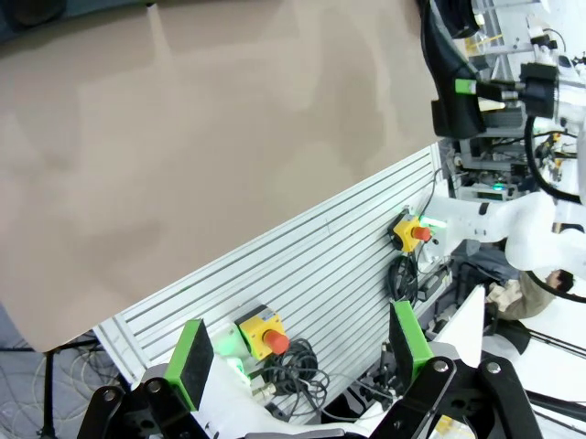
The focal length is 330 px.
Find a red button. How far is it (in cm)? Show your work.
Position in the image: (273, 338)
Opposite edges: (263, 335), (287, 348)
Size in the image = √((287 − 263)² + (348 − 335)²) = 27 px
Real size ≈ 5.2 cm
Distance from the camera = focal length × real size ÷ size in the image = 330 × 5.2 ÷ 27 = 63.6 cm
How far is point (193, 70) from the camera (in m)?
0.38
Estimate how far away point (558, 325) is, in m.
2.24
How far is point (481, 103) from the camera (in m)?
1.22
